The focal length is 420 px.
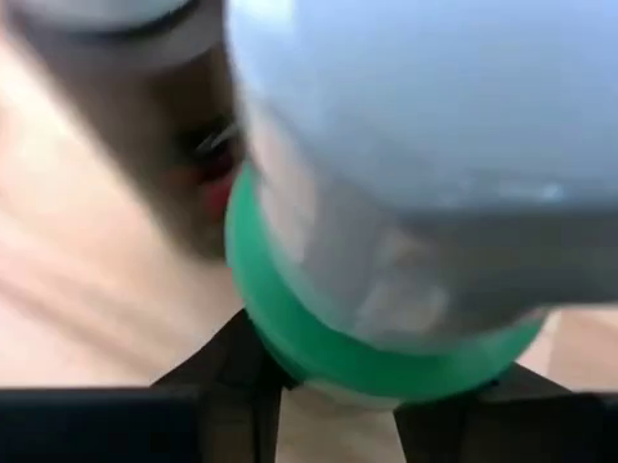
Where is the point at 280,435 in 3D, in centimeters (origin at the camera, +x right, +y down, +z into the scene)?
(-0.7, 5.0, 10.2)

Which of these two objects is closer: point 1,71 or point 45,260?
point 45,260

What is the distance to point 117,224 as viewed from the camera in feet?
0.392

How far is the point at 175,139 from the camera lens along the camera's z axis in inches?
2.26

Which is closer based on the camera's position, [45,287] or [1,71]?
[45,287]

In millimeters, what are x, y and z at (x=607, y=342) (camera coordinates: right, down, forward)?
(79, 30, 113)

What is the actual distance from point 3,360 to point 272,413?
3.09 inches

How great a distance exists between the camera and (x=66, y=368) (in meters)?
0.105

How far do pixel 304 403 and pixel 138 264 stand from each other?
5.9cm

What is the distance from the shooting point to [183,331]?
10.9cm

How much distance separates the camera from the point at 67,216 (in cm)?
12.0

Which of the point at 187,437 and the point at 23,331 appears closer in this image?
the point at 187,437

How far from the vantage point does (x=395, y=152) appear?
30 mm

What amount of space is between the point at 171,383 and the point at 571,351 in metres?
0.104

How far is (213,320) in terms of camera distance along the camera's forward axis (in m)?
0.111

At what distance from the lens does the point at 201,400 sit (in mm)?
36

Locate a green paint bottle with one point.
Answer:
[383, 347]

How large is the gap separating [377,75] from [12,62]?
0.160 metres
